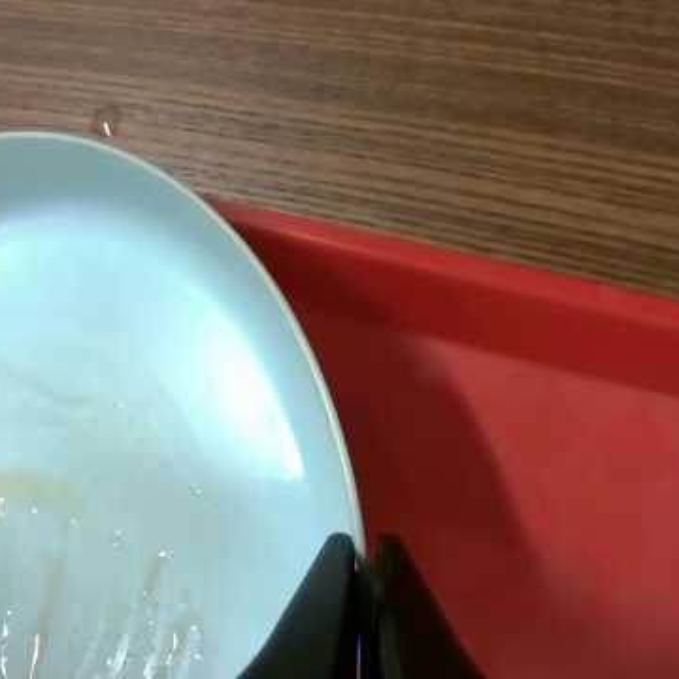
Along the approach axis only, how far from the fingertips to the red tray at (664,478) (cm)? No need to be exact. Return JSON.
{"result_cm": 2}

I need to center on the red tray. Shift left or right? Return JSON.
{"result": "right"}

